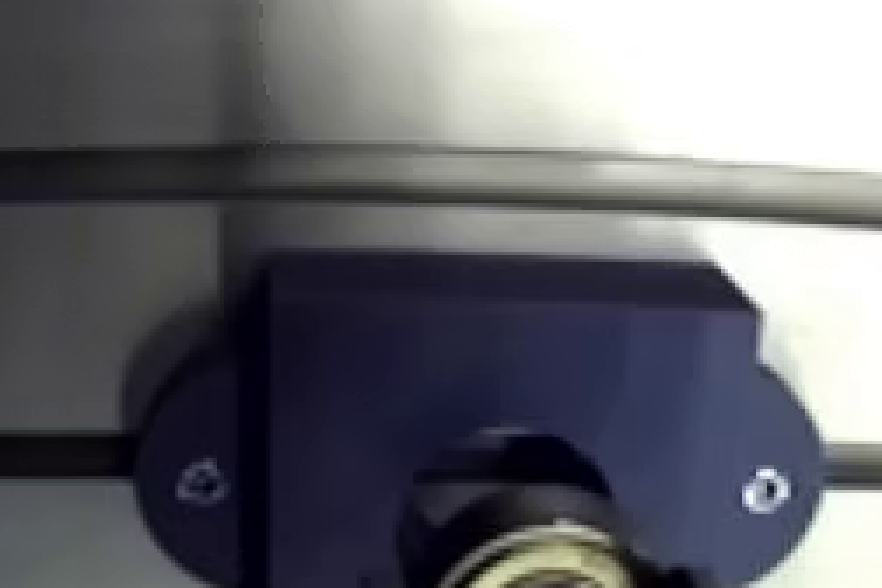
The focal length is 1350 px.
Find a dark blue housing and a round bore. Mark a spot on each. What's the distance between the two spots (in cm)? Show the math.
Dark blue housing: pixel (337, 383), depth ≈ 19.9 cm
Round bore: pixel (505, 477), depth ≈ 18.9 cm
Offset across the image ≈ 2.7 cm
Depth offset = 19.9 - 18.9 = 1.0 cm
Total distance = √(offset across the image² + depth offset²) = √(2.7² + 1.0²) = 2.9 cm
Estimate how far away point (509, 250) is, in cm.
21.5
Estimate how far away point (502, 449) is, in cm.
19.9
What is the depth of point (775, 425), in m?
0.220
